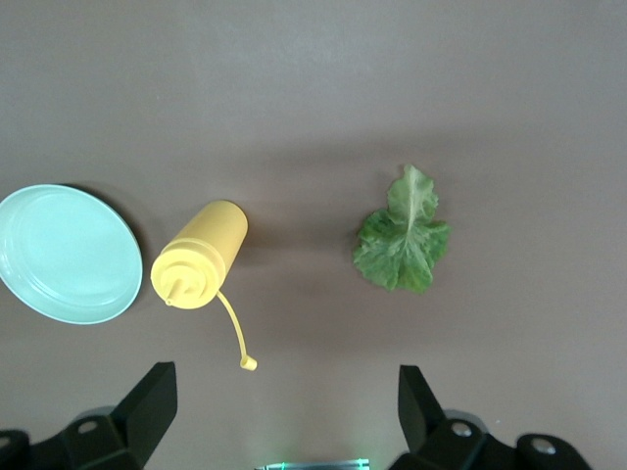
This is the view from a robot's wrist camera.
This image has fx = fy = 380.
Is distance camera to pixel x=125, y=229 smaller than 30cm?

no

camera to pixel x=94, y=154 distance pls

47cm

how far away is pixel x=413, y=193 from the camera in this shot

45cm

